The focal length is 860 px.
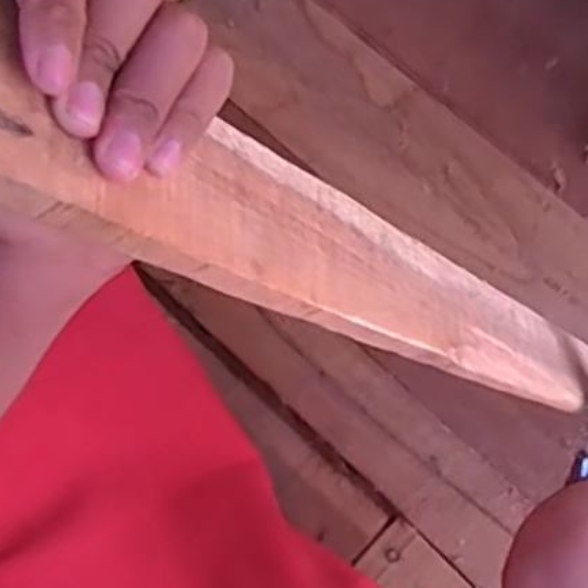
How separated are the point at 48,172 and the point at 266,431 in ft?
1.28

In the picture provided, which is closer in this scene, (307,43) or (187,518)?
(187,518)

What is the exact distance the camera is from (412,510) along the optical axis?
59.5cm

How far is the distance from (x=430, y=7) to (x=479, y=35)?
0.158 feet

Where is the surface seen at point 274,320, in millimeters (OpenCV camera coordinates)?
(-14, 19, 637)

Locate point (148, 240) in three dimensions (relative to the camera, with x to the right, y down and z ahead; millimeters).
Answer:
(-45, -16, 265)

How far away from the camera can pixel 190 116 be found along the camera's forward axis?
27.5cm

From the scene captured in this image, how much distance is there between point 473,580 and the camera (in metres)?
0.58

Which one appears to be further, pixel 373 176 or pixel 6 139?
pixel 373 176

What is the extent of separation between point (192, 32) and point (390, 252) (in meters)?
0.13

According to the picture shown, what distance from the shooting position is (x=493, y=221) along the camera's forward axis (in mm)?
678

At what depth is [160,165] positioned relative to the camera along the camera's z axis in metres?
0.27

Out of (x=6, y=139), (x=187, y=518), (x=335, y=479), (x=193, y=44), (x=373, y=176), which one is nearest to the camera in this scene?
(x=6, y=139)

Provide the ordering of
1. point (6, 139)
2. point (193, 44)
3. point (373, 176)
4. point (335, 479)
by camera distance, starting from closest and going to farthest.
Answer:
point (6, 139) < point (193, 44) < point (335, 479) < point (373, 176)

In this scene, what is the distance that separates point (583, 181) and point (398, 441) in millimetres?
263

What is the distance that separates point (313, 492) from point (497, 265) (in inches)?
8.90

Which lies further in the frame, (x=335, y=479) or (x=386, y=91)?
(x=386, y=91)

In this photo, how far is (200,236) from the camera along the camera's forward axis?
0.903ft

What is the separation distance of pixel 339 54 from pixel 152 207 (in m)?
0.49

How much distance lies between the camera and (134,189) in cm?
26.3

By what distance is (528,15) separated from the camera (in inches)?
28.69

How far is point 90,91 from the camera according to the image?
0.829 ft

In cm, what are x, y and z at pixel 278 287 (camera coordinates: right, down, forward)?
(-0.5, -0.2, 29.5)
